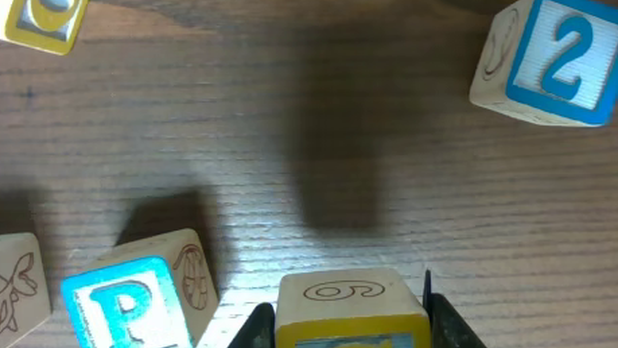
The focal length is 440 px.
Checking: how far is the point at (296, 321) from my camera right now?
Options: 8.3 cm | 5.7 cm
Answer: 8.3 cm
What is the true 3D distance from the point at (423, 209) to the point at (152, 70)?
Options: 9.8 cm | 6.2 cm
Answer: 9.8 cm
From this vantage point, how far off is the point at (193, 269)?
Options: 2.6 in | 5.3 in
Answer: 5.3 in
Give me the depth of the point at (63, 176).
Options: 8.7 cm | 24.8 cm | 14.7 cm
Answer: 14.7 cm
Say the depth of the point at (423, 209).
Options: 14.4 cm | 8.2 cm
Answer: 14.4 cm
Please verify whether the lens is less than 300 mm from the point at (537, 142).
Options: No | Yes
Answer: Yes
